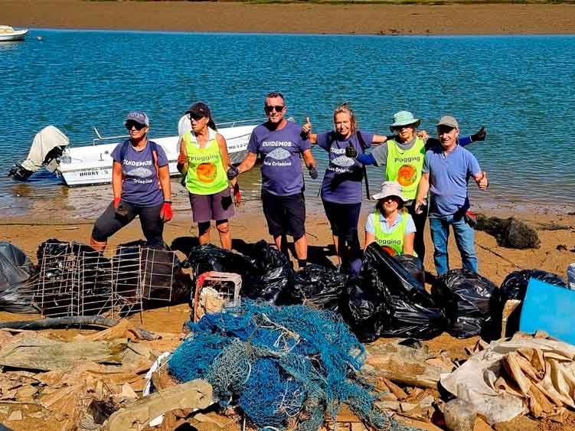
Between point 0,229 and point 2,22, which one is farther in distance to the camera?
point 2,22

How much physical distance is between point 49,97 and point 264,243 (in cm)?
1564

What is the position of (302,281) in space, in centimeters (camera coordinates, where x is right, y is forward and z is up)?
(13, 646, -57)

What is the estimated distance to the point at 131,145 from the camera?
705 centimetres

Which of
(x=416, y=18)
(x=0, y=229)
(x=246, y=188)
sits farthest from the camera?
(x=416, y=18)

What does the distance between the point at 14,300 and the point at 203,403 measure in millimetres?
2945

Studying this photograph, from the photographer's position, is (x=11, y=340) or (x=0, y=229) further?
(x=0, y=229)

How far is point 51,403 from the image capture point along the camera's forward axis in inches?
200

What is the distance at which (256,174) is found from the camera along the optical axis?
1294 centimetres

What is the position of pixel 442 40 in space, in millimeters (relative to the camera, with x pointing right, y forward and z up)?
(6920, 33218, 7845)

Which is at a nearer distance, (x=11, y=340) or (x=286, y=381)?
(x=286, y=381)

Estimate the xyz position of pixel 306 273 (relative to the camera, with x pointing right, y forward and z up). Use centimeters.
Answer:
(17, 652, -51)

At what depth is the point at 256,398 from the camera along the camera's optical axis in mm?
4679

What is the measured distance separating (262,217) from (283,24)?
29.4m

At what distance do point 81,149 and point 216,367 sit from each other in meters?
8.71

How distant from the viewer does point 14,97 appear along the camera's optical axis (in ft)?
67.9

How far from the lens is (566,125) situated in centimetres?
1619

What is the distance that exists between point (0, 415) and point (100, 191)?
743cm

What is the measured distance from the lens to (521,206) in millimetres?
10795

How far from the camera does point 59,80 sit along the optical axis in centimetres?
2380

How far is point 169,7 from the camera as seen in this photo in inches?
1672

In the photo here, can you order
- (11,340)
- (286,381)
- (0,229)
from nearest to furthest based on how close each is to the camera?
1. (286,381)
2. (11,340)
3. (0,229)

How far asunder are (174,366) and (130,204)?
2491 mm
